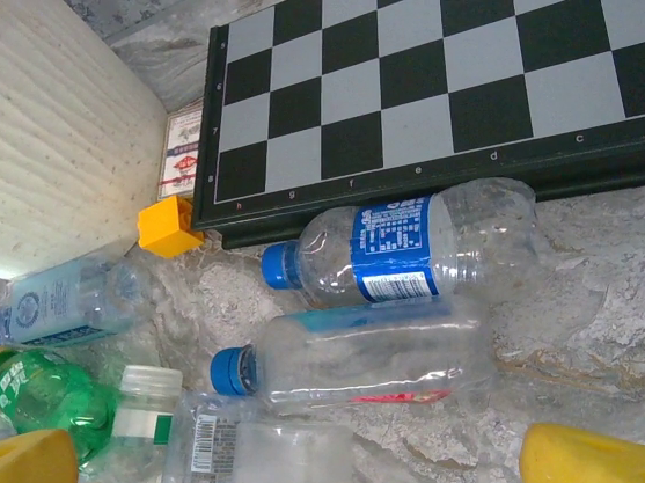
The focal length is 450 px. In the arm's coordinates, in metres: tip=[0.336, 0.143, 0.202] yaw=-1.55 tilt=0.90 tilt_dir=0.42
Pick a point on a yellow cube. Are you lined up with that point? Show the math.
Yellow cube: at (166, 234)
Where the gripper would land if it went straight down: (447, 446)
Gap right in the image ≈ -0.178 m
Gap up in the image ≈ 0.155 m
Image right, in the arm's axes = (cos(yaw), sin(yaw)) = (cos(-1.55), sin(-1.55)) = (0.021, -1.000)
Image up, in the arm's axes = (-sin(yaw), cos(yaw)) = (1.000, 0.021)
Move = gap right × image right + gap up × image up = -0.178 × (0.021, -1.000) + 0.155 × (1.000, 0.021) = (0.151, 0.181) m
Goal = tip + move = (0.336, 0.143) + (0.151, 0.181) = (0.487, 0.324) m
Distance to move = √(0.151² + 0.181²) = 0.236 m
Lined up (within 0.02 m)? 0.236 ≥ 0.02, so no
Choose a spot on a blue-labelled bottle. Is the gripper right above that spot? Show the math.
Blue-labelled bottle: at (463, 238)
Where the gripper would land if it went straight down: (447, 446)
Gap right in the image ≈ 0.030 m
Gap up in the image ≈ 0.092 m
Image right, in the arm's axes = (cos(yaw), sin(yaw)) = (cos(-1.55), sin(-1.55)) = (0.021, -1.000)
Image up, in the arm's axes = (-sin(yaw), cos(yaw)) = (1.000, 0.021)
Move = gap right × image right + gap up × image up = 0.030 × (0.021, -1.000) + 0.092 × (1.000, 0.021) = (0.093, -0.028) m
Goal = tip + move = (0.336, 0.143) + (0.093, -0.028) = (0.429, 0.115) m
Distance to move = √(0.093² + (-0.028)²) = 0.097 m
Lined up (within 0.02 m)? 0.097 ≥ 0.02, so no
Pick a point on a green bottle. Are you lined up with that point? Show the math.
Green bottle: at (39, 390)
Where the gripper would land if it went straight down: (447, 446)
Gap right in the image ≈ -0.265 m
Gap up in the image ≈ 0.043 m
Image right, in the arm's axes = (cos(yaw), sin(yaw)) = (cos(-1.55), sin(-1.55)) = (0.021, -1.000)
Image up, in the arm's axes = (-sin(yaw), cos(yaw)) = (1.000, 0.021)
Move = gap right × image right + gap up × image up = -0.265 × (0.021, -1.000) + 0.043 × (1.000, 0.021) = (0.037, 0.266) m
Goal = tip + move = (0.336, 0.143) + (0.037, 0.266) = (0.373, 0.409) m
Distance to move = √(0.037² + 0.266²) = 0.269 m
Lined up (within 0.02 m)? 0.269 ≥ 0.02, so no
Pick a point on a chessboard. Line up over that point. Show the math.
Chessboard: at (343, 101)
Where the gripper would land if it went straight down: (447, 446)
Gap right in the image ≈ -0.029 m
Gap up in the image ≈ 0.210 m
Image right, in the arm's axes = (cos(yaw), sin(yaw)) = (cos(-1.55), sin(-1.55)) = (0.021, -1.000)
Image up, in the arm's axes = (-sin(yaw), cos(yaw)) = (1.000, 0.021)
Move = gap right × image right + gap up × image up = -0.029 × (0.021, -1.000) + 0.210 × (1.000, 0.021) = (0.209, 0.033) m
Goal = tip + move = (0.336, 0.143) + (0.209, 0.033) = (0.545, 0.176) m
Distance to move = √(0.209² + 0.033²) = 0.212 m
Lined up before moving (within 0.02 m)? 0.212 ≥ 0.02, so no
